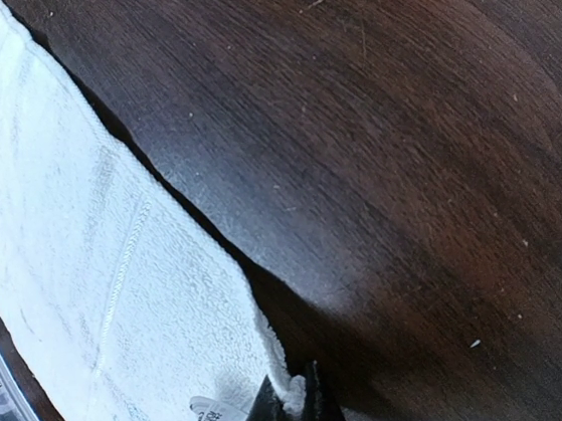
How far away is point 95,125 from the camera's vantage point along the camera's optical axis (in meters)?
0.12

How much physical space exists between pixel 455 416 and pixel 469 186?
6.5cm

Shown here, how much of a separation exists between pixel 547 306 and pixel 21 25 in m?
0.29

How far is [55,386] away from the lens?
20.0 centimetres

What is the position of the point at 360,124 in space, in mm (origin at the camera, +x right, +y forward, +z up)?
(19, 78, 20)

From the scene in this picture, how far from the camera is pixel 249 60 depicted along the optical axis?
0.288 ft

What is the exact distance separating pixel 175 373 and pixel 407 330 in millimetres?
90

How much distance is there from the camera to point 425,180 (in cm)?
7.3

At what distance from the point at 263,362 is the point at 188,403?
0.175 ft

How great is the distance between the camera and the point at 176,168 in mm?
104

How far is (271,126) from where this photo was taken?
0.288 feet

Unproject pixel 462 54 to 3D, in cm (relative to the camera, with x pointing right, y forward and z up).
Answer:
(4.1, 6.4, 3.5)

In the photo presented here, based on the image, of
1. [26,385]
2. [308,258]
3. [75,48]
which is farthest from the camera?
[26,385]

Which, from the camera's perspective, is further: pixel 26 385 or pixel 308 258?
pixel 26 385

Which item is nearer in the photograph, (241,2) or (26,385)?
(241,2)

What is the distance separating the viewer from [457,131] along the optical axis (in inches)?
2.67

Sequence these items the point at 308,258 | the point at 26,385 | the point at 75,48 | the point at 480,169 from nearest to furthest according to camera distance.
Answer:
1. the point at 480,169
2. the point at 308,258
3. the point at 75,48
4. the point at 26,385

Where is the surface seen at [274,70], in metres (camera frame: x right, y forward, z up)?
(-0.002, 0.085, 0.037)

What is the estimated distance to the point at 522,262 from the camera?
0.07m

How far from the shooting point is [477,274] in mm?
70

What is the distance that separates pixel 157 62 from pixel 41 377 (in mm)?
270

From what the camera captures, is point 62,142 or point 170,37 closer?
point 170,37

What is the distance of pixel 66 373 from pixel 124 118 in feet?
0.59
